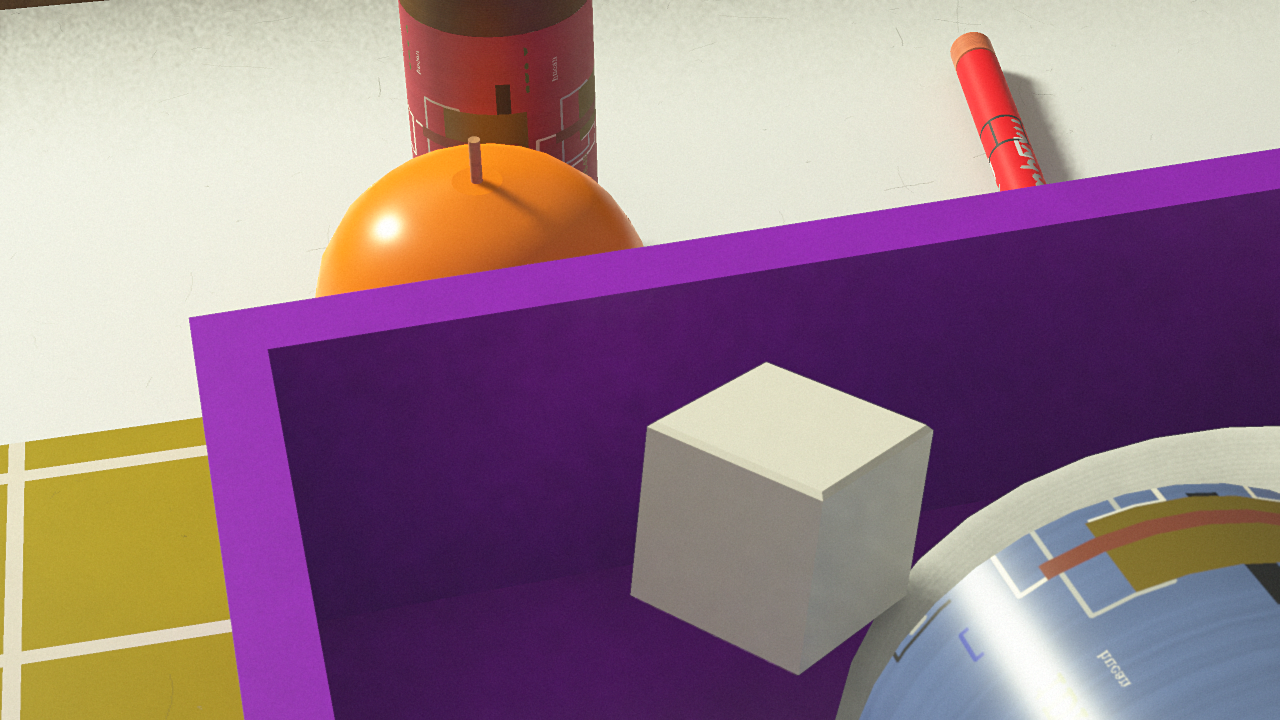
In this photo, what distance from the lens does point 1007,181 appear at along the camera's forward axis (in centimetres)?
55.7

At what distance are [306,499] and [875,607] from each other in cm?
11.8

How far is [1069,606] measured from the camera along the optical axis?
0.274 m

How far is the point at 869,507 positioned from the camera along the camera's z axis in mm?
360

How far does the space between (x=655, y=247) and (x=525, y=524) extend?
6.4 centimetres

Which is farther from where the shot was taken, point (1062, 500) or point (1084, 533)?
point (1062, 500)

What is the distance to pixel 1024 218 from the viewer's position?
43.1 centimetres

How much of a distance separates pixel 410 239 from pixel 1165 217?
15.2 centimetres

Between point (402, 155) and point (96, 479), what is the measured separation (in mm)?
141

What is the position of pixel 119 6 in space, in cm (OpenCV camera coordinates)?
(-15.5, -10.5, 65.1)

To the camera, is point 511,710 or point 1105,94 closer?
point 511,710

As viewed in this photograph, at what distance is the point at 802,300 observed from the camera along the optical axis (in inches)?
16.76

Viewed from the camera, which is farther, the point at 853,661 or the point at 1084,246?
the point at 1084,246

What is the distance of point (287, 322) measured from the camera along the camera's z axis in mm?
408

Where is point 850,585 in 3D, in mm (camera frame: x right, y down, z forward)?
(35, 38, 364)

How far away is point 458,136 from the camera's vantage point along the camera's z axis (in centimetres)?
50.2

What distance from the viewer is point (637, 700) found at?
0.430 meters

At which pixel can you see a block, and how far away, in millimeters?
[779, 514], 351 millimeters
